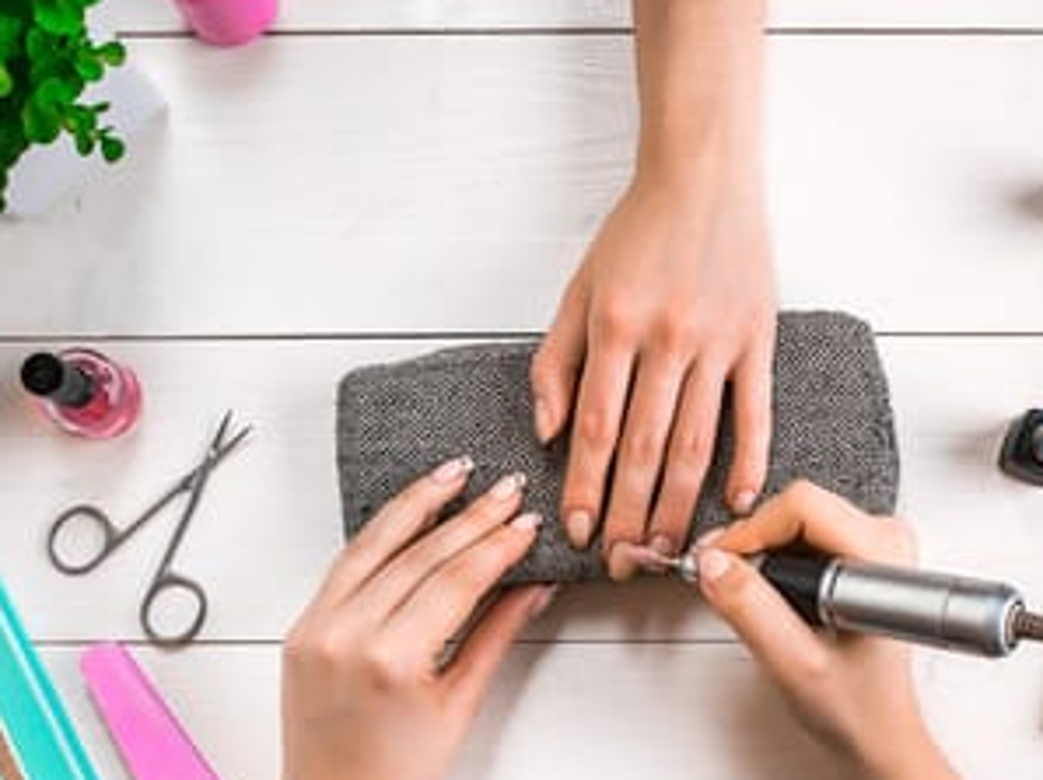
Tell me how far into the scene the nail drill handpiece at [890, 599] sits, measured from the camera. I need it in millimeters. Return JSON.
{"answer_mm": 673}
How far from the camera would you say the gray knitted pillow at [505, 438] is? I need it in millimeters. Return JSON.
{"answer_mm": 776}
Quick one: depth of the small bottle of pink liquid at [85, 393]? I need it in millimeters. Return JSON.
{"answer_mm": 789}
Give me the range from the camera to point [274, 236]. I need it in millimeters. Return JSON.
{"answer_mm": 831}
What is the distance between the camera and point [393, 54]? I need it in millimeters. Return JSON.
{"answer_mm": 838}
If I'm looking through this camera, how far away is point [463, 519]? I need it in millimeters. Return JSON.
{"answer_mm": 765}
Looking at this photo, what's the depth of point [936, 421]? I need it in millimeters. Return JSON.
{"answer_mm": 827}
